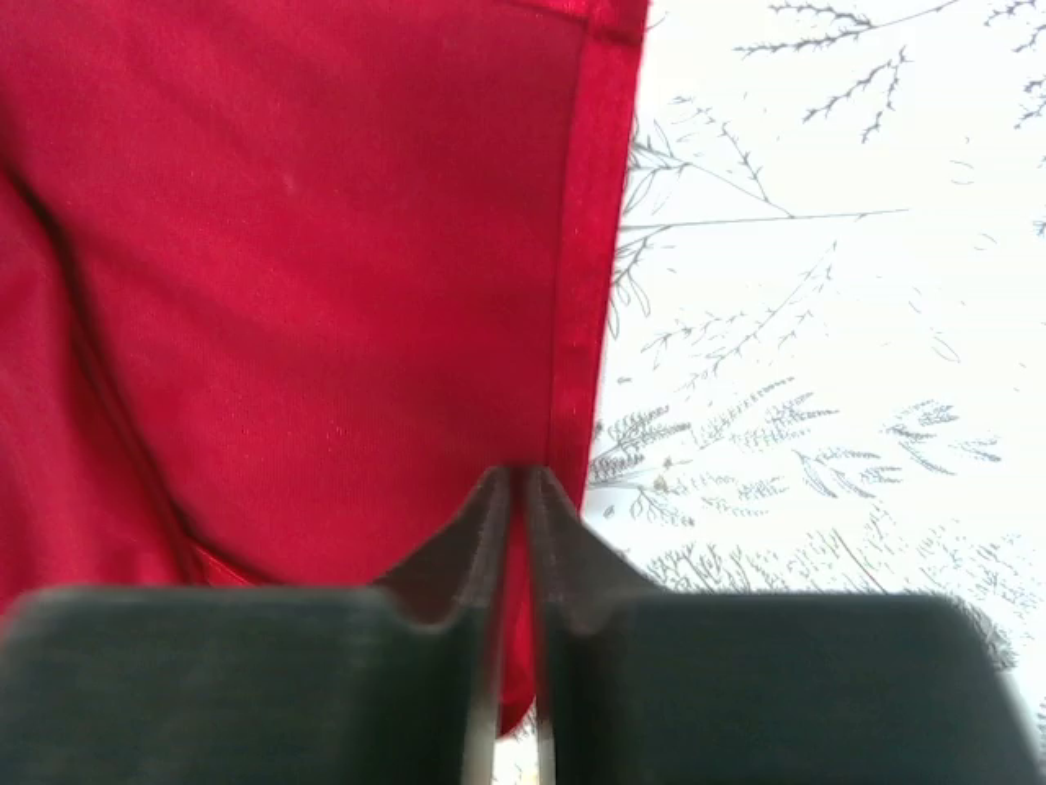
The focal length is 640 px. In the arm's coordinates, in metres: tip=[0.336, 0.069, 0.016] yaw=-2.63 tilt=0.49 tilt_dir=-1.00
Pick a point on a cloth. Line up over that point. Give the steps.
Cloth: pixel (306, 236)
Going straight down, the gripper lands at: (518, 473)
Gap right in the picture ≈ -0.043 m
Gap up in the picture ≈ 0.055 m
Picture right, in the arm's axes = (cos(yaw), sin(yaw)) = (cos(-2.63), sin(-2.63)) = (-0.872, -0.490)
Picture up, in the arm's axes = (-sin(yaw), cos(yaw)) = (0.490, -0.872)
Move = gap right × picture right + gap up × picture up = -0.043 × (-0.872, -0.490) + 0.055 × (0.490, -0.872) = (0.064, -0.027) m
Target = tip + move = (0.336, 0.069) + (0.064, -0.027) = (0.400, 0.042) m
Length of the move = √(0.064² + (-0.027)²) = 0.069 m
Lined up to begin with (within 0.02 m)? 0.069 ≥ 0.02, so no
